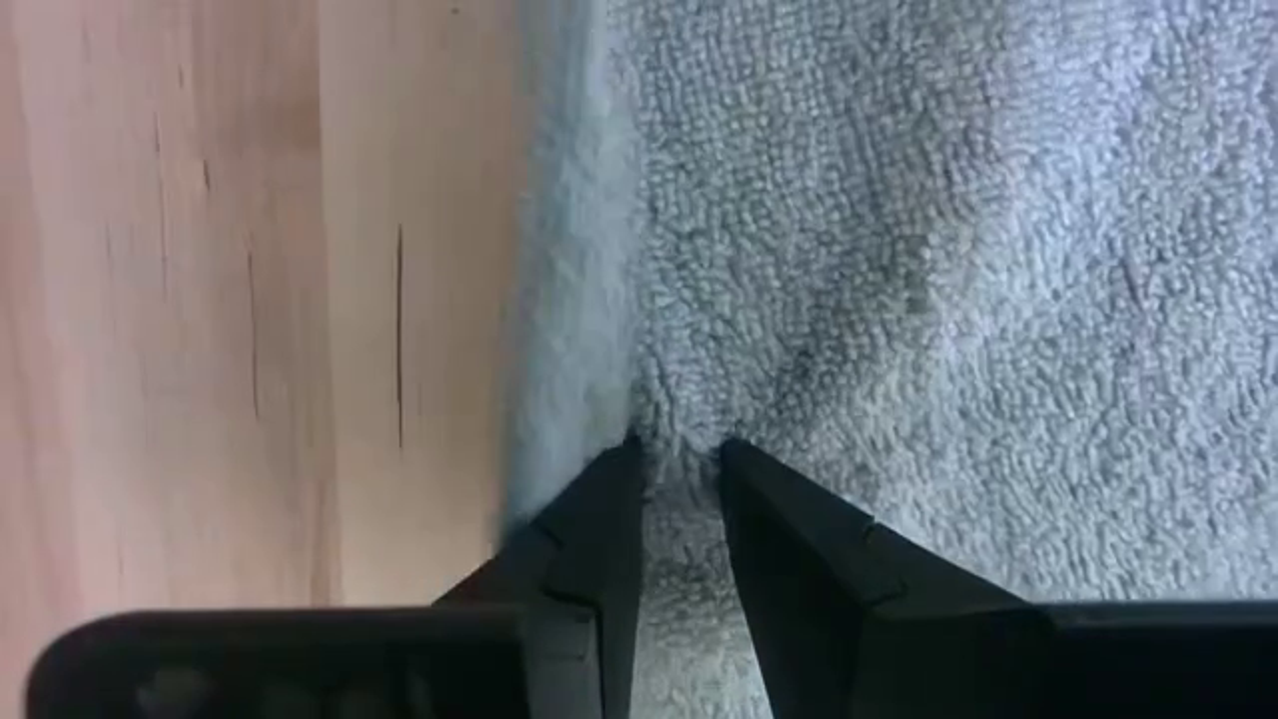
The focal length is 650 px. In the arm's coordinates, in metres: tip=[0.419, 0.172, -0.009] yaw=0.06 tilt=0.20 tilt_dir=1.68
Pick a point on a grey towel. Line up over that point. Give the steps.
Grey towel: at (903, 238)
Spot straight below the gripper: (701, 472)
Offset right in the image: about 0.029 m
Offset up in the image: about 0.039 m
Image right, in the arm's axes = (cos(yaw), sin(yaw)) = (cos(0.06), sin(0.06)) = (0.998, 0.060)
Image up, in the arm's axes = (-sin(yaw), cos(yaw)) = (-0.060, 0.998)
Move = offset right * image right + offset up * image up = 0.029 * (0.998, 0.060) + 0.039 * (-0.060, 0.998) = (0.027, 0.041) m
Goal = tip + move = (0.419, 0.172) + (0.027, 0.041) = (0.446, 0.213) m
Distance to move = sqrt(0.027^2 + 0.041^2) = 0.049 m
Already lined up (within 0.02 m)? 0.049 >= 0.02, so no
